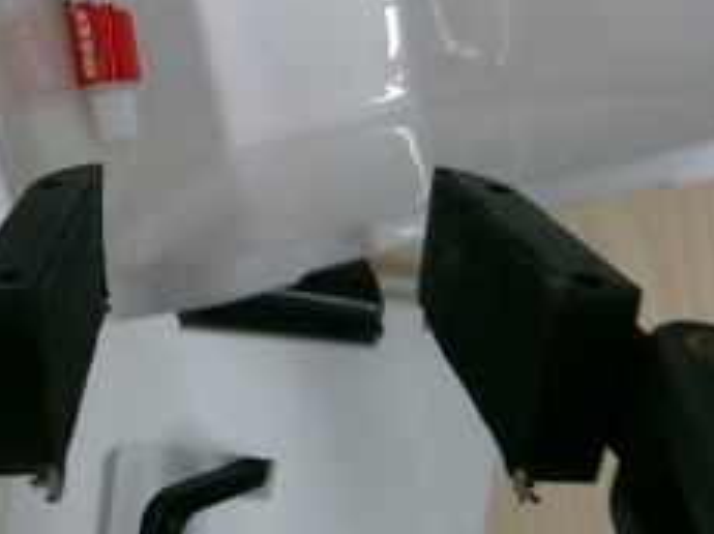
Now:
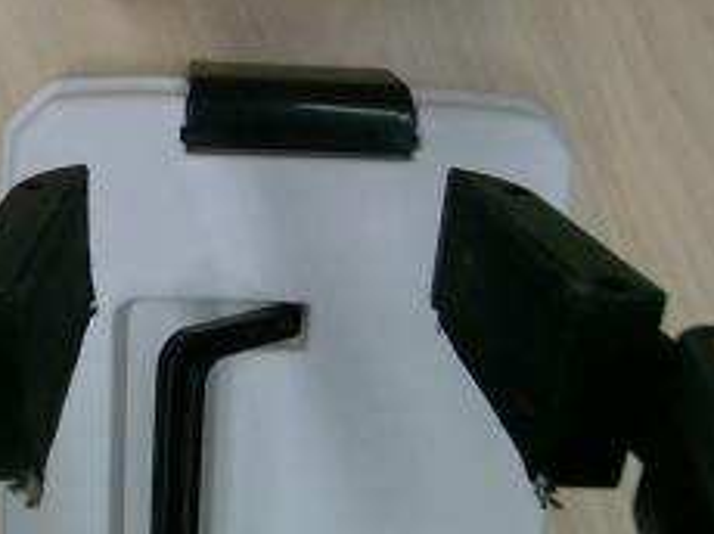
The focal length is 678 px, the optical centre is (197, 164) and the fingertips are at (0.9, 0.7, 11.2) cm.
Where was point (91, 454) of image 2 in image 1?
out of view
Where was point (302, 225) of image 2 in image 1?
[276, 393]
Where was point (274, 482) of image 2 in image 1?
out of view
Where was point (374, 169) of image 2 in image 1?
[343, 350]
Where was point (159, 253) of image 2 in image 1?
[149, 411]
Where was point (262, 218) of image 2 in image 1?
[243, 385]
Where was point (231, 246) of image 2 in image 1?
[213, 407]
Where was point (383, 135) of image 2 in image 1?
[352, 322]
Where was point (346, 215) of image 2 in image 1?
[318, 383]
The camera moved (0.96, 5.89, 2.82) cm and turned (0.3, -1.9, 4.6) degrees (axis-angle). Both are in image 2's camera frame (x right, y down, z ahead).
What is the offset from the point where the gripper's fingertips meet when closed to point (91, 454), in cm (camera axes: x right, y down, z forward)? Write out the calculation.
Same point in image 1: out of view, so can't triangulate
Estimated depth: about 20.9 cm
Right of the camera = (x - centre x) * depth / focal length = (91 - 197) * 20.9 / 678 = -3.3 cm
Down from the camera = (y - centre y) * depth / focal length = (454 - 164) * 20.9 / 678 = 8.9 cm
Offset = (right, down, depth) - fingertips = (-3.3, 8.9, 20.9) - (0.9, 0.7, 11.2) = (-4.2, 8.2, 9.7) cm
Would the fingertips close on that exact spot? no
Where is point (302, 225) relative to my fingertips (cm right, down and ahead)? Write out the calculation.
Same point in image 1: (276, 393)
Lens distortion: small
Without the rotation = (276, 393) rotated by (-0.3, 1.9, -4.6) degrees = (317, 390)
Shift in y = 390 - 225 = 165 px
Pixels from centre = 390 - 164 = 226 px
Depth = (focal length * move down - pixels from centre * move ahead) / shift = (678 * 5.89 - 226 * 2.82) / 165 = (3993.42 - 637.32) / 165 = 3356.1 / 165 = 20.3 cm
Right of the camera = (x - centre x) * depth / focal length = (302 - 197) * 20.3 / 678 = 3.1 cm
Down from the camera = (y - centre y) * depth / focal length = (225 - 164) * 20.3 / 678 = 1.8 cm
Offset = (right, down, depth) - fingertips = (3.1, 1.8, 20.3) - (0.9, 0.7, 11.2) = (2.2, 1.1, 9.1) cm
Would the fingertips close on that exact spot? no
